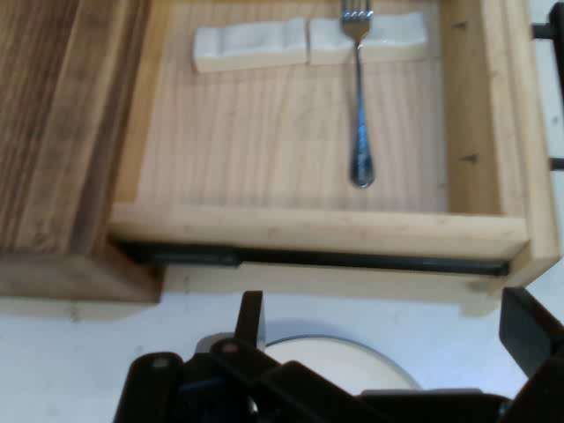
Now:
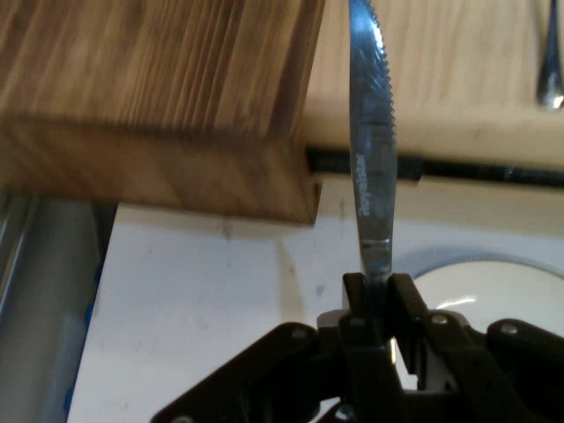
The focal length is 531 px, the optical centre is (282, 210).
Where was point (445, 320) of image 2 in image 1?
on the gripper
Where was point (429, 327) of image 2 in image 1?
on the gripper
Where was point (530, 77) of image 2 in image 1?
[342, 158]
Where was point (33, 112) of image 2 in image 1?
out of view
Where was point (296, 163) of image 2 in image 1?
[107, 267]
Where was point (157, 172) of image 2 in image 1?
out of view
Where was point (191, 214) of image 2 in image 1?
[37, 302]
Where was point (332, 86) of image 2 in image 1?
[169, 171]
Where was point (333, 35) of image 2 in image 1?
[171, 120]
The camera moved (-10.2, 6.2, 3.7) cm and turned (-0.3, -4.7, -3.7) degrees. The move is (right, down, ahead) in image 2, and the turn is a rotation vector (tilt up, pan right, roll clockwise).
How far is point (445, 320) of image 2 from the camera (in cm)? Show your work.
Match in image 1: it moves with the camera, so can't triangulate
Depth by eye ≈ 13.6 cm
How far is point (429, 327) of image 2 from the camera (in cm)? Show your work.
Match in image 1: it moves with the camera, so can't triangulate
Depth by eye ≈ 13.3 cm
